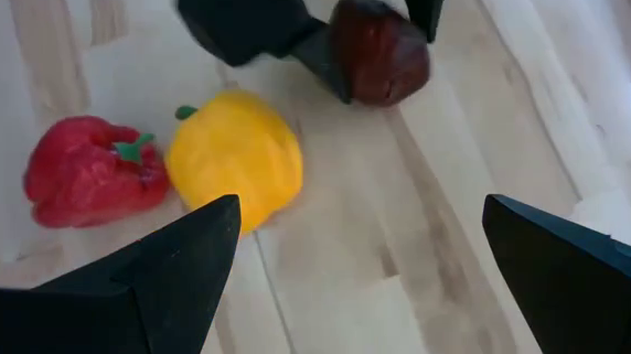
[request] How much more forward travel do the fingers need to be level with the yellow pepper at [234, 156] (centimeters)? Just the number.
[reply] 9.1
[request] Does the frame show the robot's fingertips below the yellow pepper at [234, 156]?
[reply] yes
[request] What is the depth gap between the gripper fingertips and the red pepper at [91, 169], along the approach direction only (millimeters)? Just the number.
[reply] 93
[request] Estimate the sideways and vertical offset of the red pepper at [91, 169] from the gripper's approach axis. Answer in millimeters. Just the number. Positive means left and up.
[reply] (+152, -23)
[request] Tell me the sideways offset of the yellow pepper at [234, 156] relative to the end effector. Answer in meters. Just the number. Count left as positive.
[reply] +0.067
